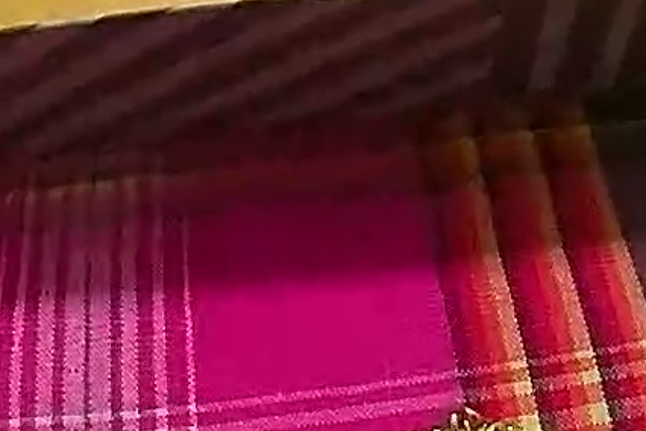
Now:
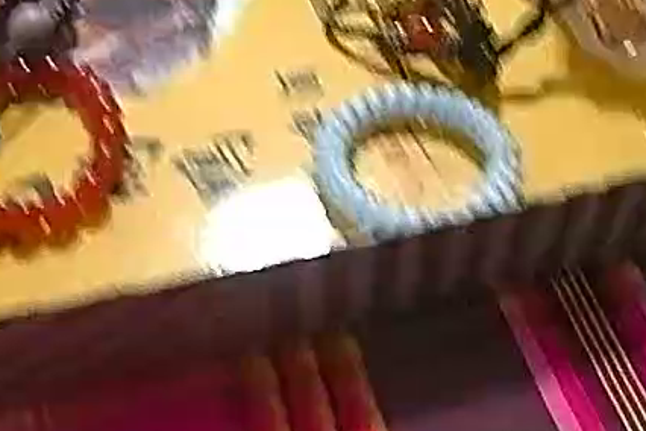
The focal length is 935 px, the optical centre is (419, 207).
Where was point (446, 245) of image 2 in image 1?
out of view
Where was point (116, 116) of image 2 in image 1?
out of view
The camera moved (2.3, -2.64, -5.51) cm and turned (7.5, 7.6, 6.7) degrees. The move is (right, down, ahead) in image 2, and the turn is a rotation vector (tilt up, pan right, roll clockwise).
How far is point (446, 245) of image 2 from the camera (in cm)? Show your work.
In image 1: out of view, so can't triangulate
Depth by eye ~ 20.6 cm
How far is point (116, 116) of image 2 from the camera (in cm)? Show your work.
In image 1: out of view, so can't triangulate
Depth by eye ~ 25.1 cm
